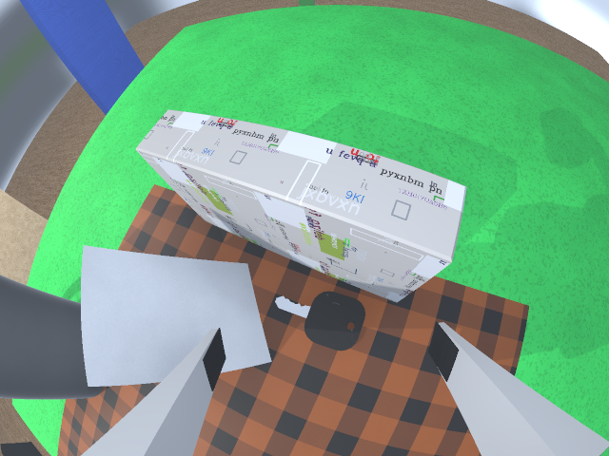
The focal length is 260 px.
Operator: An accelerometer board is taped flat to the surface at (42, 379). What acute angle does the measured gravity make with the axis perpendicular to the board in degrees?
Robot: 90°.
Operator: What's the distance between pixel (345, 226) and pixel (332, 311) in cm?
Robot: 7.0cm.
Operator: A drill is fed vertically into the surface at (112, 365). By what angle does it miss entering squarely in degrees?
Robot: 54°.
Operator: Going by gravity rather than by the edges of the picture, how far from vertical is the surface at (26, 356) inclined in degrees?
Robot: 0°.
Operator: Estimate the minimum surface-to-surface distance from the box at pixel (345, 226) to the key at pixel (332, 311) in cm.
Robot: 0.6cm.
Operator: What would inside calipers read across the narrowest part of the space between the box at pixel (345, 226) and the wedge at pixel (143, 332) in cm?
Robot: 1.2cm.
